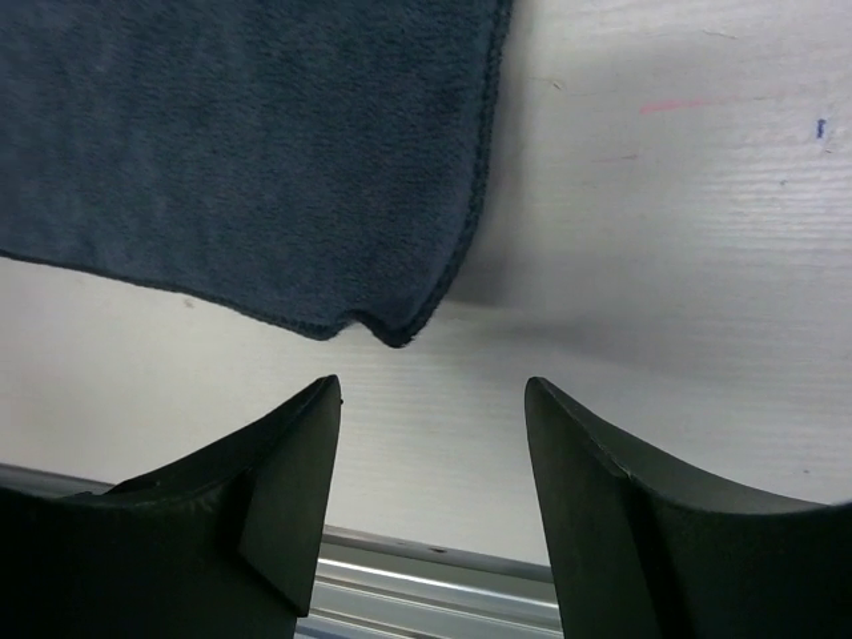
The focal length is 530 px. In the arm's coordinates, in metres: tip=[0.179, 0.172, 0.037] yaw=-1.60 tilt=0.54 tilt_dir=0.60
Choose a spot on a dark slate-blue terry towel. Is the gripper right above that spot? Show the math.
Dark slate-blue terry towel: pixel (273, 160)
Going straight down, the gripper lands at: (463, 344)
Error right in the picture ≈ -0.062 m
Error up in the picture ≈ 0.057 m
Picture right, in the arm's axes = (cos(yaw), sin(yaw)) = (cos(-1.60), sin(-1.60)) = (-0.029, -1.000)
Picture up, in the arm's axes = (-sin(yaw), cos(yaw)) = (1.000, -0.029)
Move = error right · picture right + error up · picture up = -0.062 · (-0.029, -1.000) + 0.057 · (1.000, -0.029) = (0.059, 0.060) m
Target = tip + move = (0.179, 0.172) + (0.059, 0.060) = (0.238, 0.232) m
Length of the move = √(0.059² + 0.060²) = 0.084 m
Lined up (within 0.02 m)? 0.084 ≥ 0.02, so no
